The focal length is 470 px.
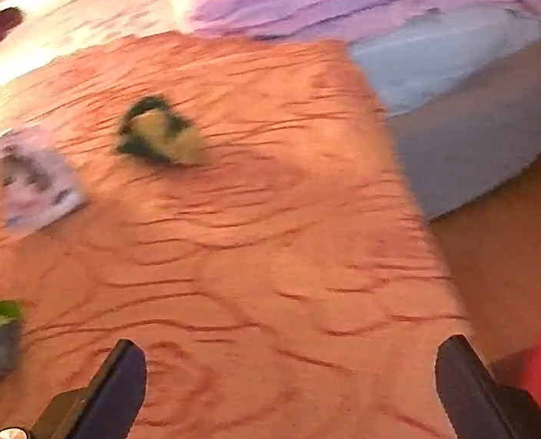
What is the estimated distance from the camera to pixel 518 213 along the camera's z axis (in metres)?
0.983

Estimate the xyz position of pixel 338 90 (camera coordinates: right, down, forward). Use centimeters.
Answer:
(4.8, -9.3, 32.8)

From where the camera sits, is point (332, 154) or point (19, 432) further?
point (332, 154)

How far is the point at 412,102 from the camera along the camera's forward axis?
90.1 cm

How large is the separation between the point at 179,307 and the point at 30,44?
1.324 m

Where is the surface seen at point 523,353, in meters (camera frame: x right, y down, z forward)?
(0.238, 0.127, 0.387)

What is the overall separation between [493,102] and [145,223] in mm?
835

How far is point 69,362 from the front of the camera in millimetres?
197

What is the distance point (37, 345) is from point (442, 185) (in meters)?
0.900

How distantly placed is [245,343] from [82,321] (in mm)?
85

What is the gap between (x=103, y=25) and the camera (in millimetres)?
1102

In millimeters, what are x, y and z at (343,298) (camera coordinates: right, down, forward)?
(31, 34, 199)

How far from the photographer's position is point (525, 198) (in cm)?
101.2

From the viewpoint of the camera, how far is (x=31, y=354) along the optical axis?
20.4cm

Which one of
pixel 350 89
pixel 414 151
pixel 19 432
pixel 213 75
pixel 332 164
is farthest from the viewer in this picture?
pixel 414 151

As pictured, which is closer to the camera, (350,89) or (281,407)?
(281,407)

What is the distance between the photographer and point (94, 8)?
1315 mm

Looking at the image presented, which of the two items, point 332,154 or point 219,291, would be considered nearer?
point 219,291

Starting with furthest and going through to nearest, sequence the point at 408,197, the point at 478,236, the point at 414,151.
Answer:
the point at 478,236
the point at 414,151
the point at 408,197

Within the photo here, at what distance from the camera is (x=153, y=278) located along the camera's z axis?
227 millimetres

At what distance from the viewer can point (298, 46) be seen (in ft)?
1.320

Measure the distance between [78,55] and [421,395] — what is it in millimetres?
584

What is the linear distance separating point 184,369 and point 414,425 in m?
0.095
